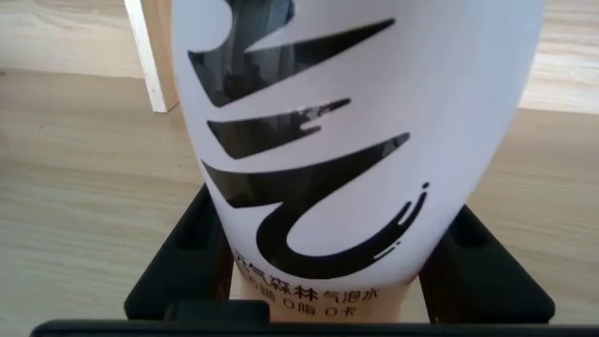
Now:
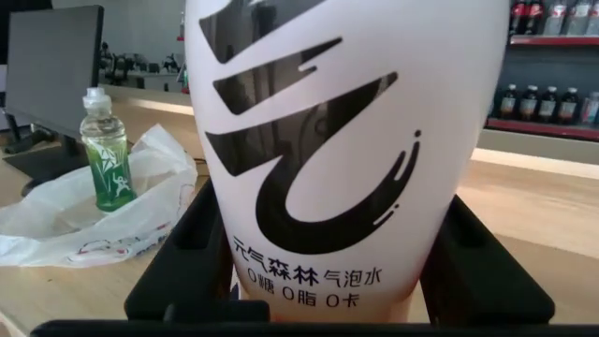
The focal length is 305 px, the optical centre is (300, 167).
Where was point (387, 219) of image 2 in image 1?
moved
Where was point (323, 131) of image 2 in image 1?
moved
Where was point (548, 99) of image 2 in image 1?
out of view
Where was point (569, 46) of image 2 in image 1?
out of view
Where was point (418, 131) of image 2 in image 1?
moved
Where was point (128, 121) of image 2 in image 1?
out of view
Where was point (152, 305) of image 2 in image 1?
on the gripper
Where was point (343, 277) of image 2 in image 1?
moved
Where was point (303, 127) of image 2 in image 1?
moved
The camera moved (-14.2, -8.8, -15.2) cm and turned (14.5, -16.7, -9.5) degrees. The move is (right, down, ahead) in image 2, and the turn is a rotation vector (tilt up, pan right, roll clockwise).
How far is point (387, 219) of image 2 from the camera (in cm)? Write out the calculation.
Match in image 1: it moved, so can't triangulate
Depth ≈ 6.6 cm
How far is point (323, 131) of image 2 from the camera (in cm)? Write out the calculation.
Match in image 1: it moved, so can't triangulate
Depth ≈ 5.6 cm
